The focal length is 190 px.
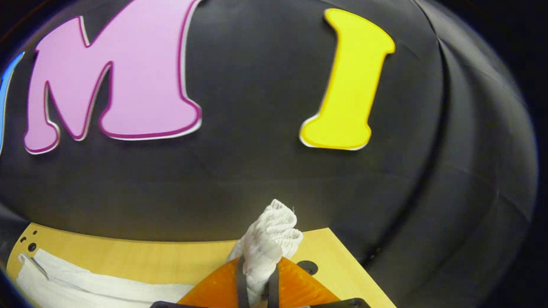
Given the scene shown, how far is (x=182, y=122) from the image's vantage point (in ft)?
1.007

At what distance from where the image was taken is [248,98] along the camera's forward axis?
0.345m

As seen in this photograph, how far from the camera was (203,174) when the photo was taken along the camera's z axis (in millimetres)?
381

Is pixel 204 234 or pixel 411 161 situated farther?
pixel 411 161

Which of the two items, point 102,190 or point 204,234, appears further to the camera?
point 204,234

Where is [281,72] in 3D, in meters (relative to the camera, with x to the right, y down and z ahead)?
(0.019, -0.183, 0.343)

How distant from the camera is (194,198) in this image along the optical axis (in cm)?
40.2

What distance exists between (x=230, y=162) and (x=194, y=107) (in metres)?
0.152

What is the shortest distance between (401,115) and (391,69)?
18.1 cm

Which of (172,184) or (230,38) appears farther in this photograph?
(172,184)

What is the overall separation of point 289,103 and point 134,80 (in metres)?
0.300

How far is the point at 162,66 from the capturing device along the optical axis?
247 millimetres

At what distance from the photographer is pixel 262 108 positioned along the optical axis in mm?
365

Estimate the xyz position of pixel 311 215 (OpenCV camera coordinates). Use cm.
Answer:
(12.7, 22.6, 58.3)

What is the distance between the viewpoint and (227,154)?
38.1cm

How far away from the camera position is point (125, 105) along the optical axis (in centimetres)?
24.7

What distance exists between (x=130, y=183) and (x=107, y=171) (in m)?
0.063

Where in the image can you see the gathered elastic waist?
(274, 230)
